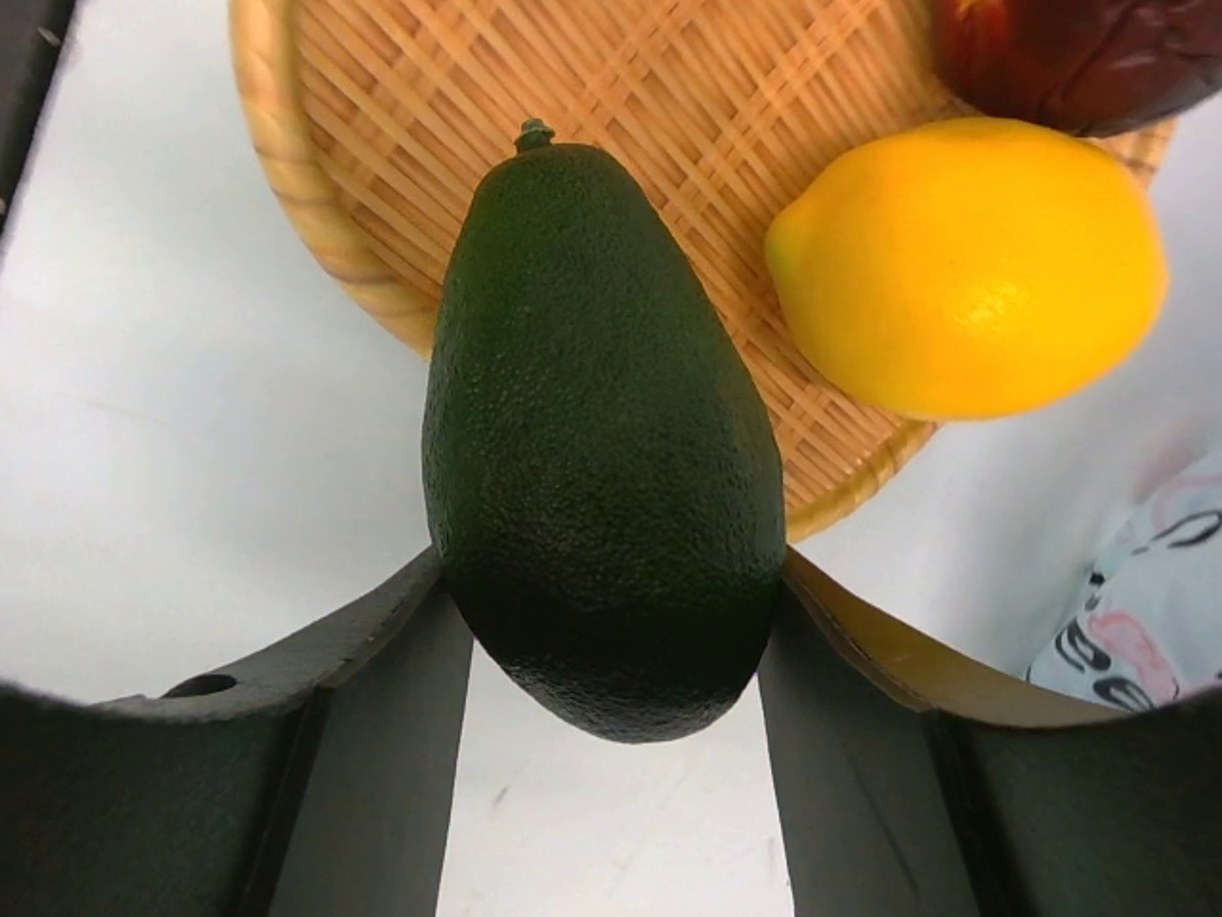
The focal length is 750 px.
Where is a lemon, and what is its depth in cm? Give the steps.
Location: (969, 268)
Opposite edges: (925, 127), (1014, 412)
Size in pixels = √((1014 − 925)² + (412 − 127)²) = 299 px
Real size ≈ 6.3 cm
Distance from the camera = focal length × real size / size in pixels = 750 × 6.3 / 299 = 15.8 cm
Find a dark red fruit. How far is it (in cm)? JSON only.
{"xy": [1089, 67], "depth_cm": 14.6}
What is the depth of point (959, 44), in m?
0.16
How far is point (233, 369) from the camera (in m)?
0.16
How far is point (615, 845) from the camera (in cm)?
27.5
